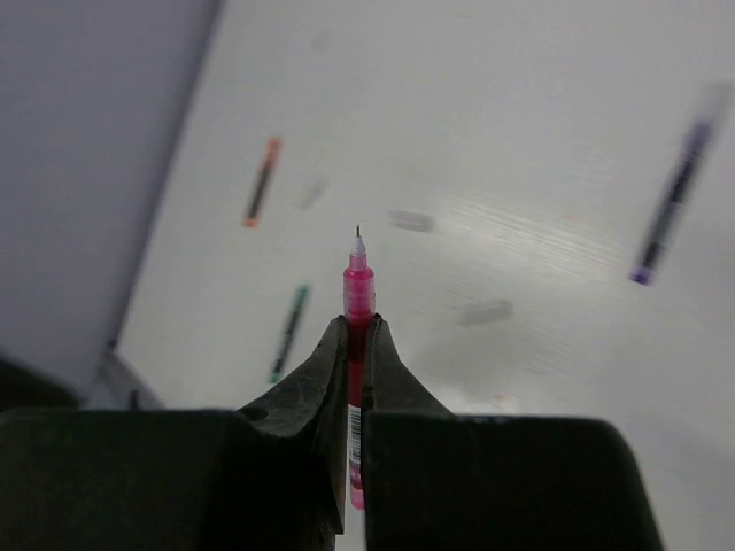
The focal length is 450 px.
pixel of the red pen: (358, 293)
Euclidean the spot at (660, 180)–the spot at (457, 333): 0.189 m.
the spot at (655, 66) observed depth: 0.322 m.
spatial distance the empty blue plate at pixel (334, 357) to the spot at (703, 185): Not found.
